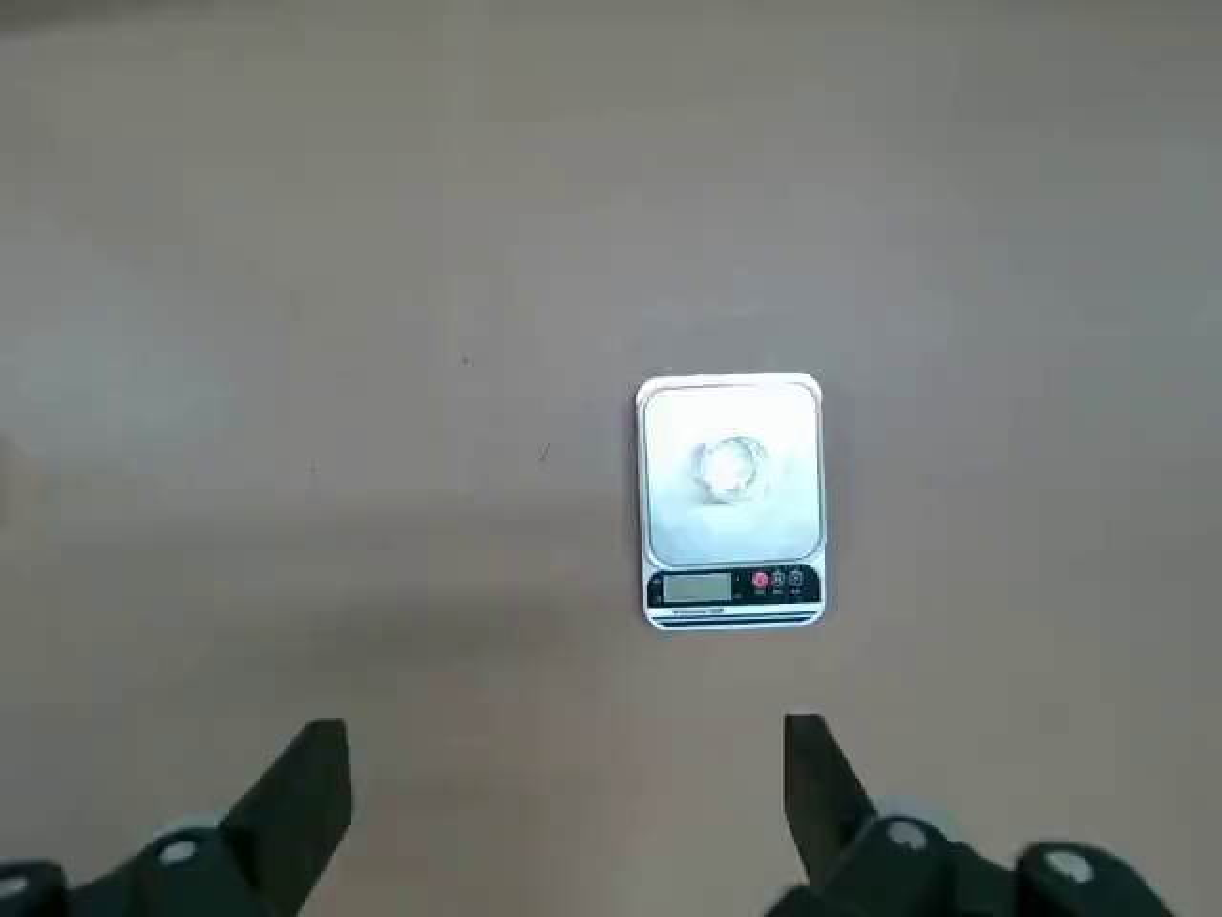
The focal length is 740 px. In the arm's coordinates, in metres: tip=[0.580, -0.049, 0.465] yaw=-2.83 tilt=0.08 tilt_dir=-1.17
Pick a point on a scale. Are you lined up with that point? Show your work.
Scale: pixel (728, 444)
Where the gripper would land: (609, 507)
Gap right in the picture ~ 0.093 m
Gap up in the picture ~ 0.052 m
Picture right, in the arm's axes = (cos(yaw), sin(yaw)) = (cos(-2.83), sin(-2.83)) = (-0.952, -0.307)
Picture up, in the arm's axes = (-sin(yaw), cos(yaw)) = (0.307, -0.952)
Move = gap right * picture right + gap up * picture up = 0.093 * (-0.952, -0.307) + 0.052 * (0.307, -0.952) = (-0.073, -0.078) m
New position = tip + move = (0.580, -0.049) + (-0.073, -0.078) = (0.507, -0.127) m
Length of the move = sqrt((-0.073)**2 + (-0.078)**2) = 0.107 m
Lined up (within 0.02 m)? 0.107 >= 0.02, so no
